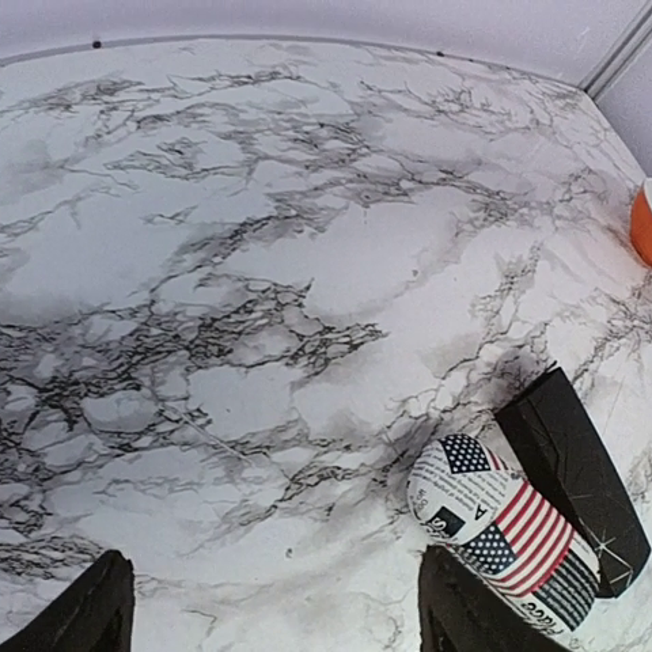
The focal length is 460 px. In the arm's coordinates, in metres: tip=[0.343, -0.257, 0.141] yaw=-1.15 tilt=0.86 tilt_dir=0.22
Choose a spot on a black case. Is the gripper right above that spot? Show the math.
Black case: at (548, 427)
Going straight down, the gripper lands at: (216, 545)
Gap right in the image ≈ 0.195 m
Gap up in the image ≈ 0.055 m
Image right, in the arm's axes = (cos(yaw), sin(yaw)) = (cos(-1.15), sin(-1.15)) = (0.408, -0.913)
Image up, in the arm's axes = (-sin(yaw), cos(yaw)) = (0.913, 0.408)
Move = gap right × image right + gap up × image up = 0.195 × (0.408, -0.913) + 0.055 × (0.913, 0.408) = (0.130, -0.156) m
New position = tip + move = (0.343, -0.257) + (0.130, -0.156) = (0.473, -0.413) m
Length of the move = √(0.130² + (-0.156)²) = 0.203 m
Lined up (within 0.02 m)? 0.203 ≥ 0.02, so no
